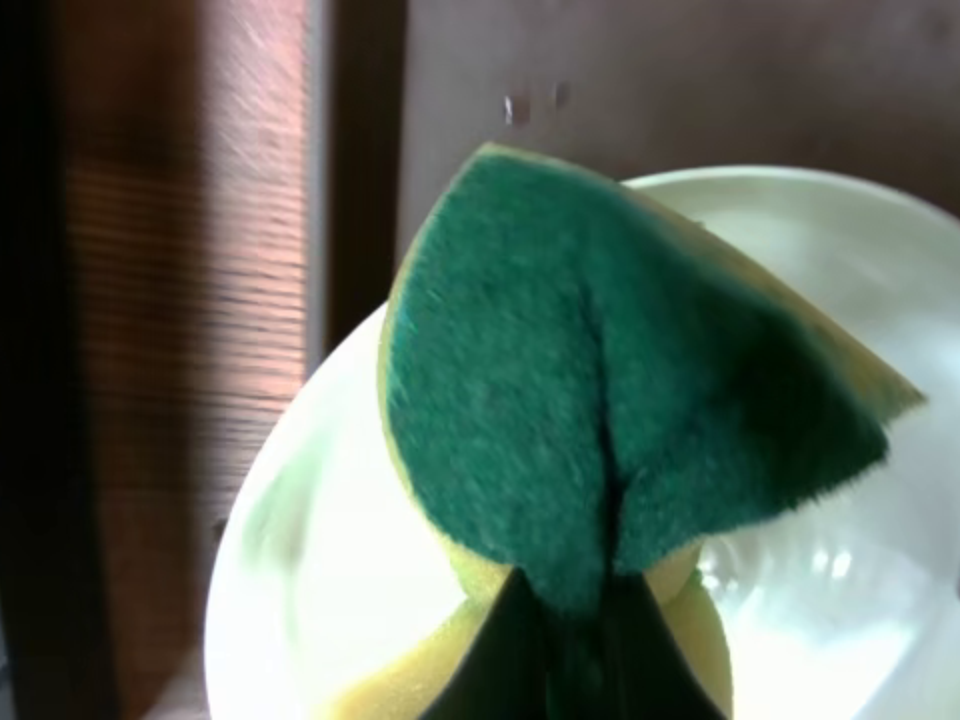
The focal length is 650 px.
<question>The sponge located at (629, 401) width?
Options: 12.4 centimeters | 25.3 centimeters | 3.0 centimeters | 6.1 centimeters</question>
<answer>6.1 centimeters</answer>
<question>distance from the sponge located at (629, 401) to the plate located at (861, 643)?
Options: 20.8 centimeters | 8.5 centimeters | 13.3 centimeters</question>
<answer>13.3 centimeters</answer>
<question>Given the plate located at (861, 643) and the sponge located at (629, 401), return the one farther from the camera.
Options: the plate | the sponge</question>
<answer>the plate</answer>
